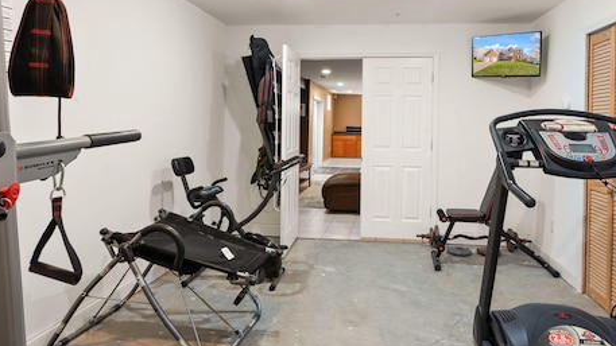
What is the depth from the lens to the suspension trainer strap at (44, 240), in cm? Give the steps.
Edge pixels: (62, 196), (37, 274)
Physical span across the line of sight ≈ 32.0 cm
Span in pixels = √((62 − 37)² + (274 − 196)²) = 82 px
Focal length ≈ 360 px
Distance from the camera = focal length × physical span ÷ span in pixels = 360 × 32.0 ÷ 82 = 140.5 cm
